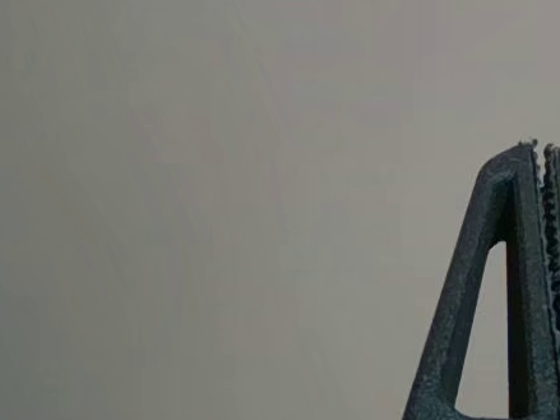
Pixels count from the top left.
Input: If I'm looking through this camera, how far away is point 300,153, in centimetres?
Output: ~63.5 centimetres.
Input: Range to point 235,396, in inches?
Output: ~31.6 inches.
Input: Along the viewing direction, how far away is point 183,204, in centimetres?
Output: ~67.6 centimetres.
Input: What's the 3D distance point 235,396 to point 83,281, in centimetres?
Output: ~18.1 centimetres.
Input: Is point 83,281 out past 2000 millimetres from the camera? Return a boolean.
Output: False
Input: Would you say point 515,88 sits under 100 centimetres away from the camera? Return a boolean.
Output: True
